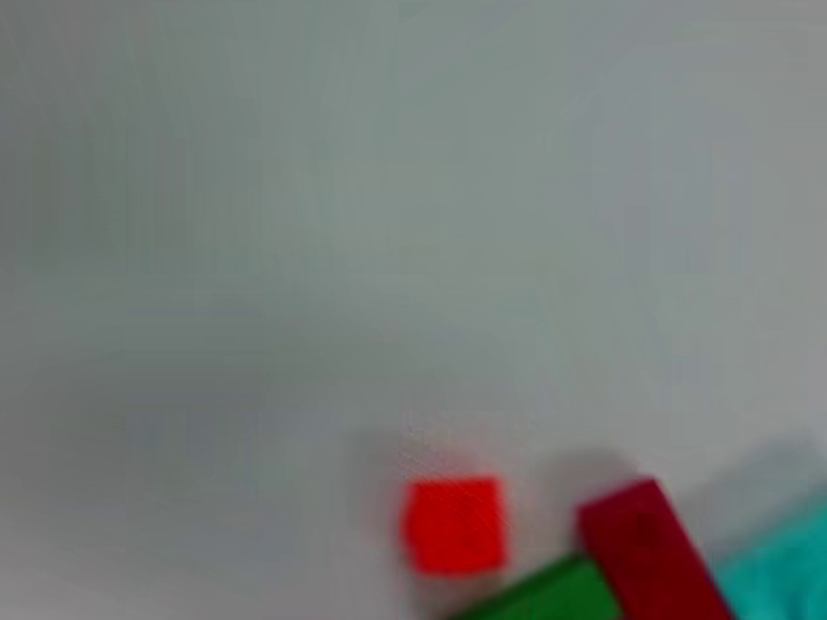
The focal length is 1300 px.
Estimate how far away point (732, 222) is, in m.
0.231
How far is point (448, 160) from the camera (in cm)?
23.8
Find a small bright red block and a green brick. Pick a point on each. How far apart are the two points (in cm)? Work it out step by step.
Small bright red block: pixel (455, 527), depth ≈ 22.0 cm
Green brick: pixel (563, 608), depth ≈ 21.6 cm
Gap in the image plane ≈ 2.1 cm
Depth gap = 22.0 - 21.6 = 0.4 cm
Straight-line distance = sqrt(gap in the image plane^2 + depth gap^2) = sqrt(2.1^2 + 0.4^2) = 2.1 cm
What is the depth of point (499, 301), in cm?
23.5
